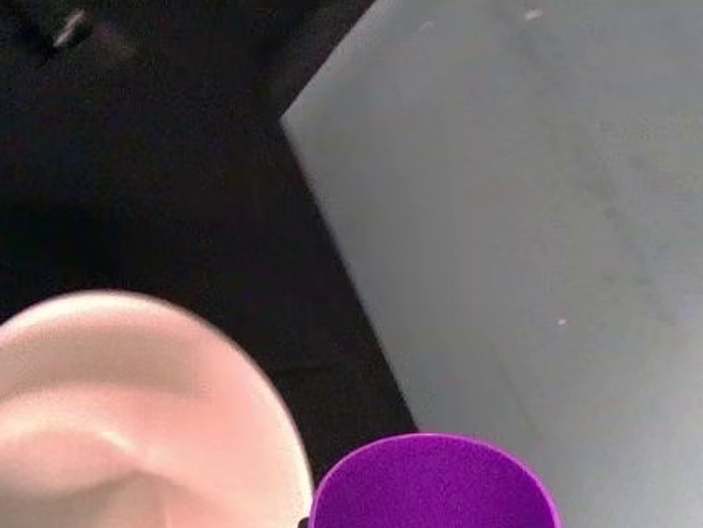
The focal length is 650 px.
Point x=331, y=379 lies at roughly 42.3 centimetres from the camera.
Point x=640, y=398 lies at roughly 64.6 centimetres from the camera.
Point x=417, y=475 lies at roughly 15.8 centimetres from the camera.
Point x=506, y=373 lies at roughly 73.5 centimetres from the camera.
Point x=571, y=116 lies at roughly 70.9 centimetres from the camera.
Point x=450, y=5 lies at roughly 80.9 centimetres from the camera.
